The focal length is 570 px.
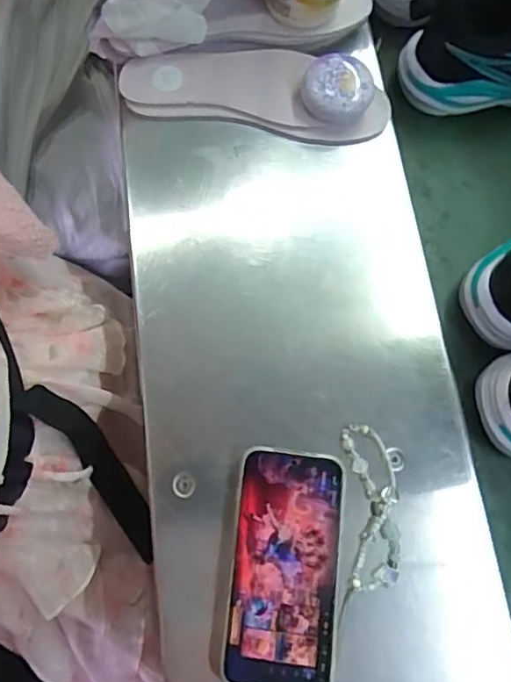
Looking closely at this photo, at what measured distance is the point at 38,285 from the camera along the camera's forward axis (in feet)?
1.587

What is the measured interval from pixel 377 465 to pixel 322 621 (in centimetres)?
11.0

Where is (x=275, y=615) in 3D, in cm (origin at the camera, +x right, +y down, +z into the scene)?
(1.2, 18.1, 38.9)

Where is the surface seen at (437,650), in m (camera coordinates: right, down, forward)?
(0.120, 0.206, 0.403)

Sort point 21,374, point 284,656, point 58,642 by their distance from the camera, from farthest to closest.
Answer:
1. point 58,642
2. point 21,374
3. point 284,656

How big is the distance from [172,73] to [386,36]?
0.709ft

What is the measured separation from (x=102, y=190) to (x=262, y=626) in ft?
2.137

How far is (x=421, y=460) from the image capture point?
42.7 cm

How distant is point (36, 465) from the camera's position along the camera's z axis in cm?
42.9

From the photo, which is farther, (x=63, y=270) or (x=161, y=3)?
(x=63, y=270)

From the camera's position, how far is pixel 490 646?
41.3cm

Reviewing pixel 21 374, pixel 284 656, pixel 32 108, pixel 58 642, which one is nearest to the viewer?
pixel 284 656

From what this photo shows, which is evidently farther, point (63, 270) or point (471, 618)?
point (63, 270)

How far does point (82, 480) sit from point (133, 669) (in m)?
0.184

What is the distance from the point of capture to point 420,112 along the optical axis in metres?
0.523

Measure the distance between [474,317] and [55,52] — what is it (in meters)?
0.717

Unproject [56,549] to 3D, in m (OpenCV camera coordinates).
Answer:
(-0.162, 0.168, 0.460)

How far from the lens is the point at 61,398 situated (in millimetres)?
448

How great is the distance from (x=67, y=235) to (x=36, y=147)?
0.142m

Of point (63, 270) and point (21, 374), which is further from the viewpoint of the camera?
point (63, 270)

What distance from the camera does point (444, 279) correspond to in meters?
0.493

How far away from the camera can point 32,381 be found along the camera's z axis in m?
0.435

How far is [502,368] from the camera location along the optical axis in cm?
44.4
